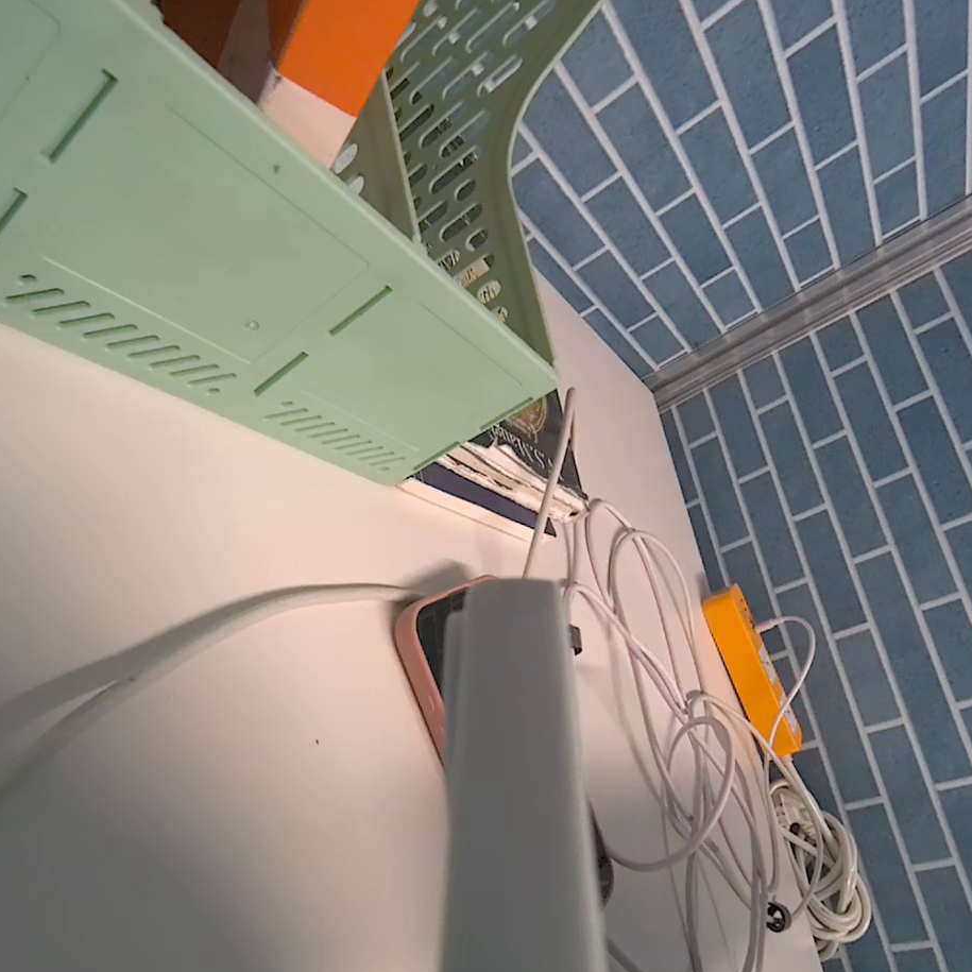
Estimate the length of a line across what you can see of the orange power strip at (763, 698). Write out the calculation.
Real span ~ 15.3 cm
Edges: (718, 594), (788, 756)
Span in the image = sqrt((788 - 718)**2 + (756 - 594)**2) = 176 px
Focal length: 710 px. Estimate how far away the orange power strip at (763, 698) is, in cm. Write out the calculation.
Distance from the camera = focal length * real span / span in the image = 710 * 15.3 / 176 = 61.7 cm
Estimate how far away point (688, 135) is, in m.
0.513
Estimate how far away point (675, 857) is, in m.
0.416
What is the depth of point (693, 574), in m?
0.674
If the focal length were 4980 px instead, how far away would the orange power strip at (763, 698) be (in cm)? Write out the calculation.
Distance from the camera = focal length * real span / span in the image = 4980 * 15.3 / 176 = 432.9 cm
